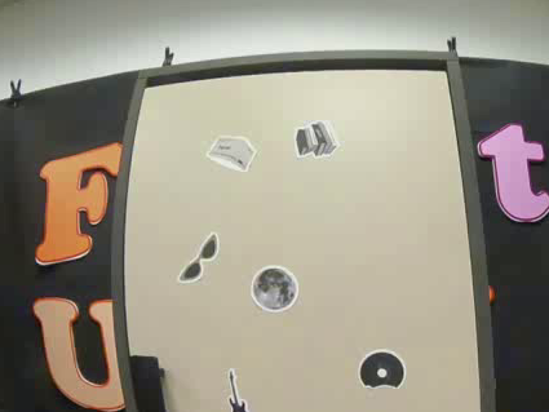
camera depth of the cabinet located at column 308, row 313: 14.8 inches
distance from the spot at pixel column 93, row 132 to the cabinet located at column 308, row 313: 37.8 inches
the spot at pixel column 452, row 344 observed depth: 13.5 inches
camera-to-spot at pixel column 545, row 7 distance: 69.7 inches
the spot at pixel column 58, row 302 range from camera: 36.4 inches
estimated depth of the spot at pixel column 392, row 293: 14.5 inches
